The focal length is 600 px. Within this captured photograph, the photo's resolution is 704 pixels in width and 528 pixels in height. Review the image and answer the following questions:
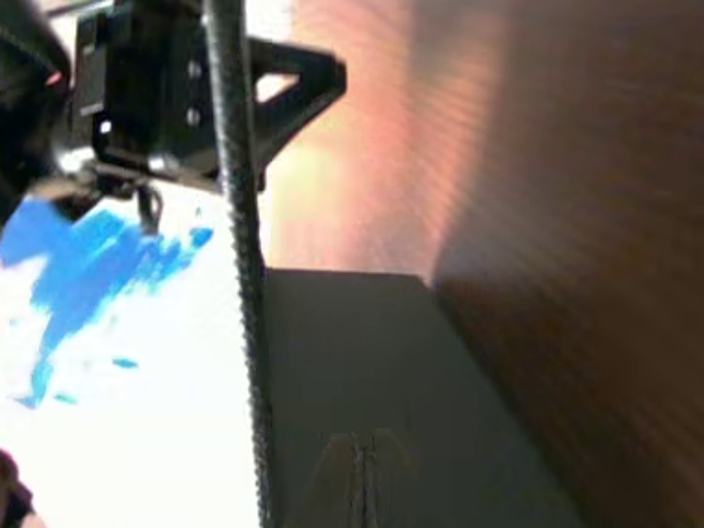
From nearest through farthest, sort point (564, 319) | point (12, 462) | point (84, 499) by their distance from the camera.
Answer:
point (564, 319), point (12, 462), point (84, 499)

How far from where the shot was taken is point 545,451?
18.8 centimetres

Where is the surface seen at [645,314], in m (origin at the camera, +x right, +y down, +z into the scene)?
(0.073, 0.012, 0.148)

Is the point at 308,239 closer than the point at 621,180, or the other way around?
the point at 621,180

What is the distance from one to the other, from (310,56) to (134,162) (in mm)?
89

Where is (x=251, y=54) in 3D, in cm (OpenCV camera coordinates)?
(-4.3, -8.8, 25.2)

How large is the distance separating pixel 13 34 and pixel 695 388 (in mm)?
317

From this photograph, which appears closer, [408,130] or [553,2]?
[553,2]

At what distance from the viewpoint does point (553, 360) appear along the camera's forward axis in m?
0.187

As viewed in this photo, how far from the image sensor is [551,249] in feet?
0.623

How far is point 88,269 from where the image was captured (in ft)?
4.152

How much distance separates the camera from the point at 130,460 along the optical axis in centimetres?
146.7

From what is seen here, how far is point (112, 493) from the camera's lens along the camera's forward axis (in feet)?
4.896

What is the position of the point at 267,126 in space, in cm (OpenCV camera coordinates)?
(-3.6, -5.9, 25.7)

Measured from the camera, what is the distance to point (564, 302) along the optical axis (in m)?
0.181

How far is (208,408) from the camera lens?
4.767 ft

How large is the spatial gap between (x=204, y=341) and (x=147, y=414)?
234mm

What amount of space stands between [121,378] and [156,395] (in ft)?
0.295

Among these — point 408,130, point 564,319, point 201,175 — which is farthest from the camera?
point 408,130

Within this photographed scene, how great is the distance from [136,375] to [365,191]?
1.132 metres

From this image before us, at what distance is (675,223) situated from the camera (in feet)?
0.457

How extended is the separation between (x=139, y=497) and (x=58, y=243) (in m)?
0.690

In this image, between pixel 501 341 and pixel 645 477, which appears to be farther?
pixel 501 341
